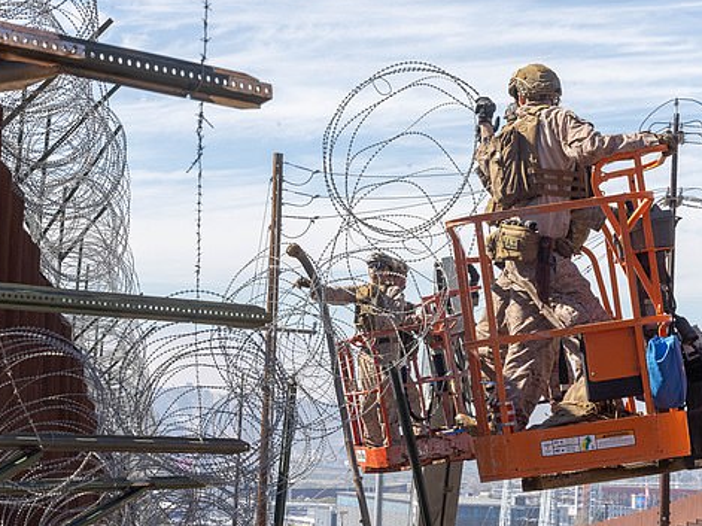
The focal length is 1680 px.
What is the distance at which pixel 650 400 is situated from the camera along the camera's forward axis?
30.2 ft

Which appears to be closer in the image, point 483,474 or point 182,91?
point 182,91

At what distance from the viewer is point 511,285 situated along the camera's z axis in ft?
32.2

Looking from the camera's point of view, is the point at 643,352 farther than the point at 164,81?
Yes

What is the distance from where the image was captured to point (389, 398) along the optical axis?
12.1 metres

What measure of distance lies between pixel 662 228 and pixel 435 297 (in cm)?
244

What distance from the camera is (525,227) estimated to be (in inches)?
381

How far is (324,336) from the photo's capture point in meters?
10.1

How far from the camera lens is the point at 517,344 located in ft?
31.9

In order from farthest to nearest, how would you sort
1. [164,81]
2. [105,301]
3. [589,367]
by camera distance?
[589,367] → [105,301] → [164,81]

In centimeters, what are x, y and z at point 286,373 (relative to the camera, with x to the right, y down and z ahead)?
(-37, 64, 970)

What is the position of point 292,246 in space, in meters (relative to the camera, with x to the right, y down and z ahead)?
(-0.38, -0.11, 10.95)

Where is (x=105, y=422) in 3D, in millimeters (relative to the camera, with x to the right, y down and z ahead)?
(-1293, 839, 8832)

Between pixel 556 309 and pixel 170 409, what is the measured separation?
2255 mm

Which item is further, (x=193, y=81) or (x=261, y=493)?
(x=261, y=493)

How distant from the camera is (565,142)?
9606 millimetres

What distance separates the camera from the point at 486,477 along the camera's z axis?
31.0 feet

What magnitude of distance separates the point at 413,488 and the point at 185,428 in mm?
2654

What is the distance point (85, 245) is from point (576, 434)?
21.3 feet

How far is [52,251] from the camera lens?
15812 millimetres

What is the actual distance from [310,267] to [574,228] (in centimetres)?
187

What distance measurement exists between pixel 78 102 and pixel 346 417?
10.7ft

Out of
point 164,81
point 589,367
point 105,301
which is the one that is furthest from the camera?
point 589,367
